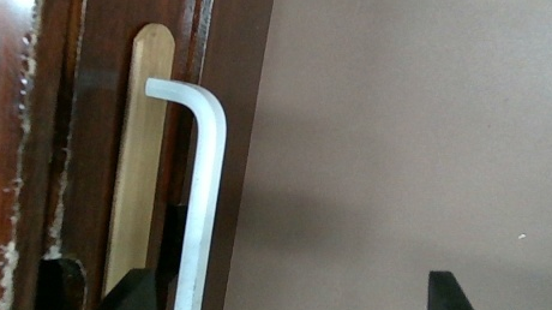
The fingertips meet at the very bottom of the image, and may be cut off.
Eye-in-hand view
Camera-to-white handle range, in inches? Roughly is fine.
7 inches
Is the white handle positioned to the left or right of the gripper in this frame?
left
